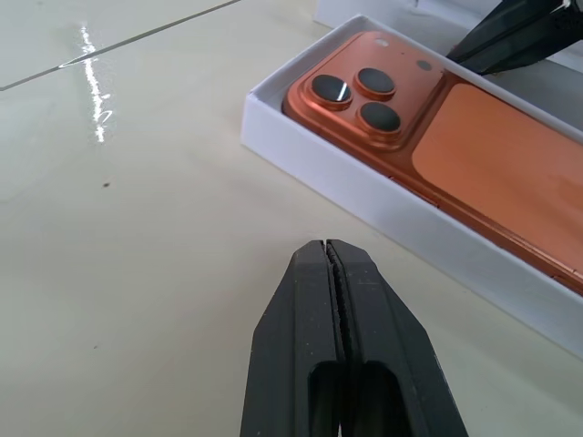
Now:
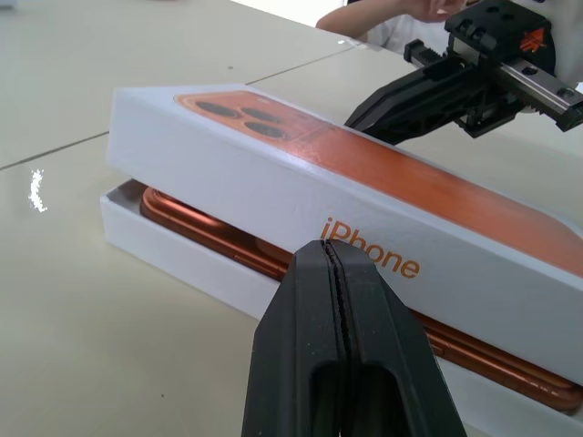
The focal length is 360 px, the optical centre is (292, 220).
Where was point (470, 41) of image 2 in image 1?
out of view
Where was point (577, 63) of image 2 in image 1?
out of view
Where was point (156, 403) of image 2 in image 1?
hidden
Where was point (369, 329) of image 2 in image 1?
on the gripper
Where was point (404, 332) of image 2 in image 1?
on the gripper
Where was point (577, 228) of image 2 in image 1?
out of view
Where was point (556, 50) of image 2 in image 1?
out of view
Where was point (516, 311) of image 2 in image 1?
out of view
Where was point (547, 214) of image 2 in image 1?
out of view
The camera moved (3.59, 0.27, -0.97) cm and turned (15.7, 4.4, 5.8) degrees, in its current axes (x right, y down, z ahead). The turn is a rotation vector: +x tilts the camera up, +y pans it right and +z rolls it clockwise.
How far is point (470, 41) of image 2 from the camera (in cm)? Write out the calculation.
Match in image 1: out of view, so can't triangulate
Depth ≈ 16.7 cm
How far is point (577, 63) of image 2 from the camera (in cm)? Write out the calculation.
Match in image 1: out of view, so can't triangulate
Depth ≈ 17.0 cm
